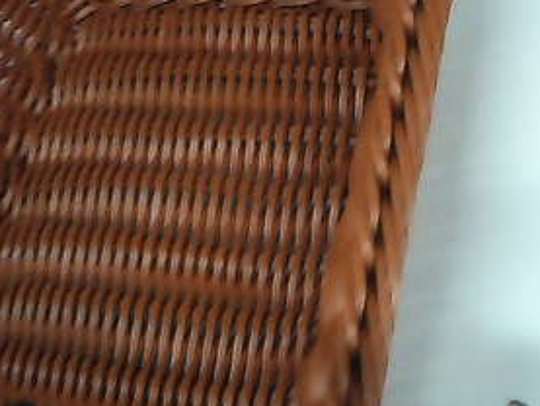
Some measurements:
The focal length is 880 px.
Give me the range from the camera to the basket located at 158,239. approximately 29.5 centimeters
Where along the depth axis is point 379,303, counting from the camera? approximately 20.7 centimeters
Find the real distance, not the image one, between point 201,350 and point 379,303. approximately 8.8 centimeters
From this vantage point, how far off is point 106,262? approximately 29.9 centimeters
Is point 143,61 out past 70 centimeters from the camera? nope
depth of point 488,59 approximately 29.8 centimeters
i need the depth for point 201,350 approximately 27.7 centimeters
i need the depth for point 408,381 approximately 26.7 centimeters
